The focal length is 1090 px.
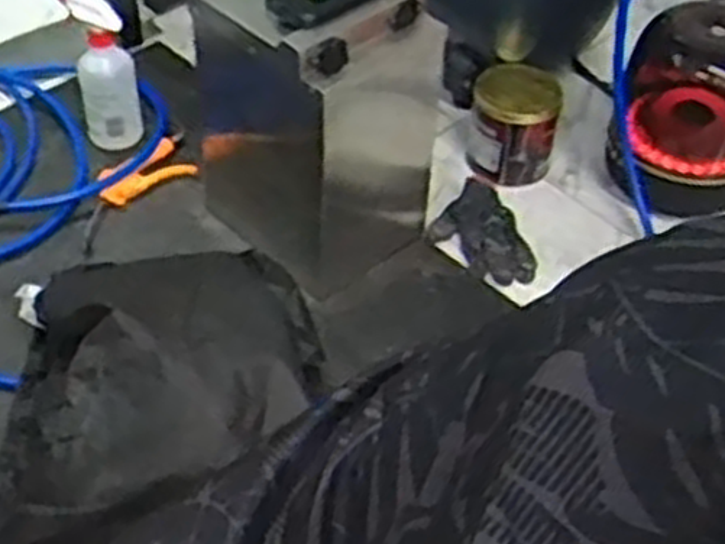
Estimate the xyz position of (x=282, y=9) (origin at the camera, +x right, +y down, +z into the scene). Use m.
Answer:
(-0.084, -0.276, 1.157)

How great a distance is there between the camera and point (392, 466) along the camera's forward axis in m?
0.301

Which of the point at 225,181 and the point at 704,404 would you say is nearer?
the point at 704,404

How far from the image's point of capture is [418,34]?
119.3cm

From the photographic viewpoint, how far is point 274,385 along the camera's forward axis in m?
1.004

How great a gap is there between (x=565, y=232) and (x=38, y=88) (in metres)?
0.747

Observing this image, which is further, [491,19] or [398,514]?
[491,19]

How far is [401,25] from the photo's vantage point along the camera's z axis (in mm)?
1165

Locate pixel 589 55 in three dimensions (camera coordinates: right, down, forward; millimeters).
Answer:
(337, -320, 1625)

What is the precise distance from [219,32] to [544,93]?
45.6cm

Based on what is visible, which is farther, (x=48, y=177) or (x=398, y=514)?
(x=48, y=177)

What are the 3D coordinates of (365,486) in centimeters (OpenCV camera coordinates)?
(0.1, 6.2, 31.3)

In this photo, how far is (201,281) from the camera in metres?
1.102

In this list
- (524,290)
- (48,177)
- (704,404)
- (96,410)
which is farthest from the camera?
(48,177)

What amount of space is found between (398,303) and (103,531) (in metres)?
0.468

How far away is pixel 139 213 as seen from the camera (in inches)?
54.51

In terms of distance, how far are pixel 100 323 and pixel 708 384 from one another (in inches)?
31.90

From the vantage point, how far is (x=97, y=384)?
3.200ft

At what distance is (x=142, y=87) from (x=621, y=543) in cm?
134.5

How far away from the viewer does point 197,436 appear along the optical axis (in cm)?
95.9

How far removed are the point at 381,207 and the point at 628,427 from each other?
1.199 meters

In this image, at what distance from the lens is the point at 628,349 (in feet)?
0.785

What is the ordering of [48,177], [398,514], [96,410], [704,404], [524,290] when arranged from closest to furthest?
1. [704,404]
2. [398,514]
3. [96,410]
4. [524,290]
5. [48,177]
